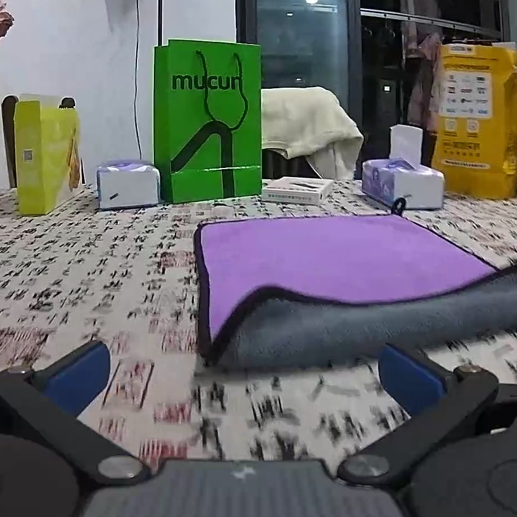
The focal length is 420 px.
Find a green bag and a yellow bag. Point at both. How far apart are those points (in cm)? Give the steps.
Green bag: pixel (205, 83), depth ≈ 65.1 cm
Yellow bag: pixel (478, 132), depth ≈ 71.8 cm
Difference across the image ≈ 52.2 cm
Depth difference = 71.8 - 65.1 = 6.7 cm
Distance = sqrt(difference across the image^2 + depth difference^2) = sqrt(52.2^2 + 6.7^2) = 52.6 cm
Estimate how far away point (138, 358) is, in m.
0.244
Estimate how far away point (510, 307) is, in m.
0.262
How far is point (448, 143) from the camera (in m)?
0.766
